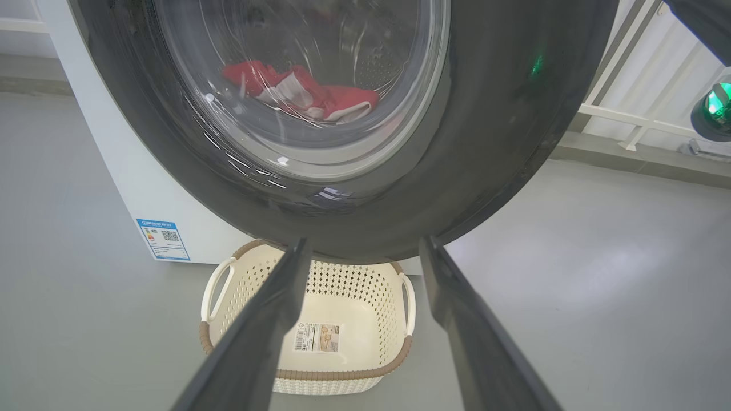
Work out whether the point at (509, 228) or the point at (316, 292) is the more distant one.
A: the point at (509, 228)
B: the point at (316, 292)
A

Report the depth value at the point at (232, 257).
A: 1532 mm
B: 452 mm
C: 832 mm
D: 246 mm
B

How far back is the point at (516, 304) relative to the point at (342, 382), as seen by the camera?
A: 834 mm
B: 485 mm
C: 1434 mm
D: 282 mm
D

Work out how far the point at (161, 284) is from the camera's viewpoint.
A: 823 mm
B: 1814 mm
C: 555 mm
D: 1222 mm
C

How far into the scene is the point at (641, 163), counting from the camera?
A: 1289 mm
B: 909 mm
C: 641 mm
A

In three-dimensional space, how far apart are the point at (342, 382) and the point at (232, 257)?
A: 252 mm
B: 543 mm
A

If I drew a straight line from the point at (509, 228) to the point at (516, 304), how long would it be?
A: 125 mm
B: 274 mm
B

